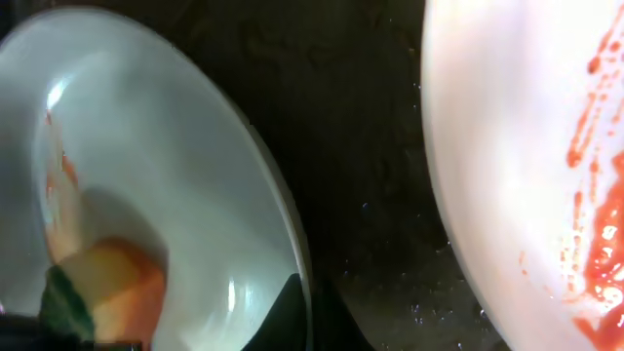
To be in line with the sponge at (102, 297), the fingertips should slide 0.078 m left.
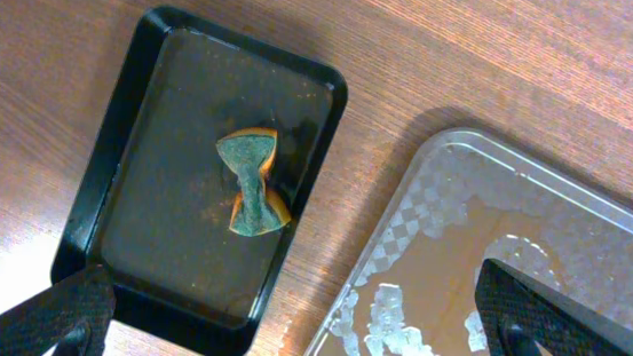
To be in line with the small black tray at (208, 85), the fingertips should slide 0.084 m left.
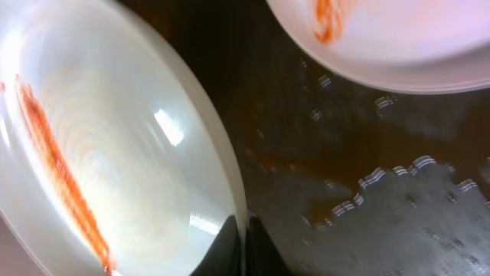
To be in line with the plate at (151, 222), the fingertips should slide 0.048 m left.
